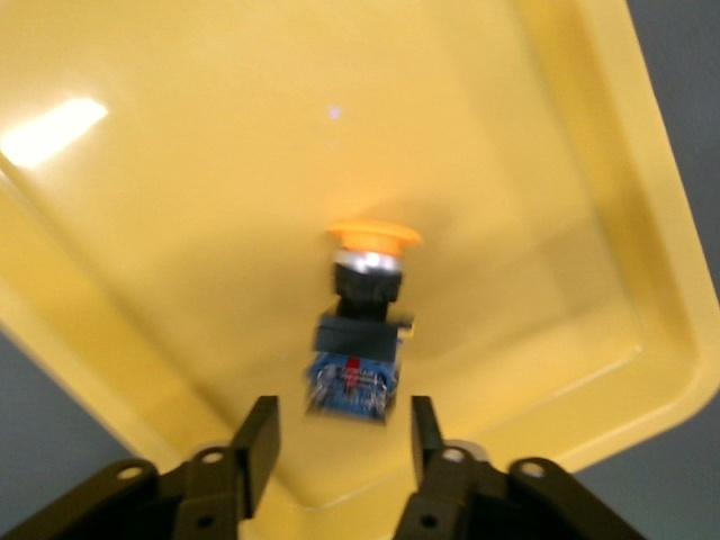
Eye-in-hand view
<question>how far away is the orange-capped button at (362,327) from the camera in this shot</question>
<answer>Approx. 18.4 centimeters</answer>
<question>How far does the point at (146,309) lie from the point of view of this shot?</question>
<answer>Approx. 20.9 centimeters</answer>
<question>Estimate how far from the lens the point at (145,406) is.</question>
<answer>Approx. 20.2 centimeters</answer>
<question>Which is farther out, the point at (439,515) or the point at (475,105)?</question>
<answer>The point at (475,105)</answer>
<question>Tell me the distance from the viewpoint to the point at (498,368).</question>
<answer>Approx. 23.1 centimeters</answer>
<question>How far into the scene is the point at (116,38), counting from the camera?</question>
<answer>Approx. 16.7 centimeters</answer>
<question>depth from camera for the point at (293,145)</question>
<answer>Approx. 18.5 centimeters</answer>
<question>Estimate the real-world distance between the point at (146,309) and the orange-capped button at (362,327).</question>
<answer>Approx. 10.7 centimeters</answer>
